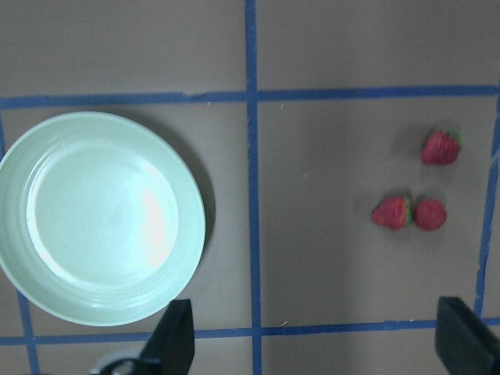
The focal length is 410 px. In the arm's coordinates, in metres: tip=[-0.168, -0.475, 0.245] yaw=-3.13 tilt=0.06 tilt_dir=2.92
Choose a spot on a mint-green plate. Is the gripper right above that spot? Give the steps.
Mint-green plate: at (100, 217)
Where the gripper would land: (288, 191)
Offset right in the image ≈ -0.182 m
Offset up in the image ≈ -0.020 m
Image right, in the arm's axes = (cos(yaw), sin(yaw)) = (cos(-3.13), sin(-3.13)) = (-1.000, -0.012)
Image up, in the arm's axes = (-sin(yaw), cos(yaw)) = (0.012, -1.000)
Move = offset right × image right + offset up × image up = -0.182 × (-1.000, -0.012) + (-0.020) × (0.012, -1.000) = (0.182, 0.022) m
Goal = tip + move = (-0.168, -0.475) + (0.182, 0.022) = (0.014, -0.453) m
Length of the move = √(0.182² + 0.022²) = 0.183 m
Lined up (within 0.02 m)? 0.183 ≥ 0.02, so no
